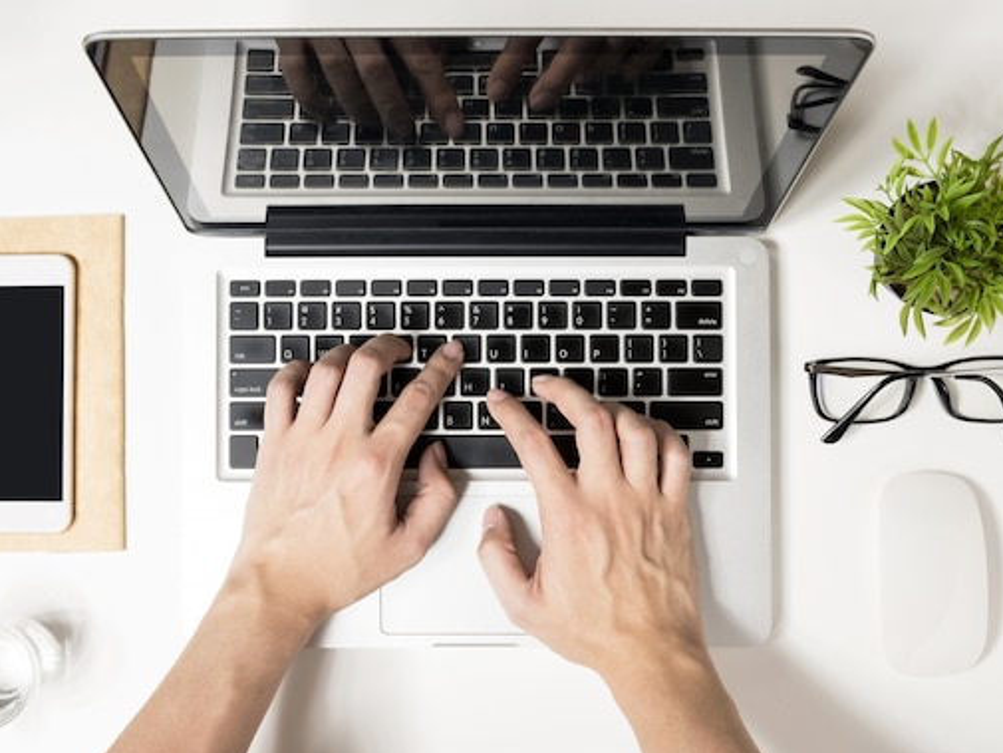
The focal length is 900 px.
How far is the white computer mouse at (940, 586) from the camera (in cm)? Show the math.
Edge pixels: (934, 470), (934, 676)
True size ~ 17.1 cm
Size in the image = 676 - 470 = 206 px
Distance = focal length * true size / size in the image = 900 * 17.1 / 206 = 74.7 cm
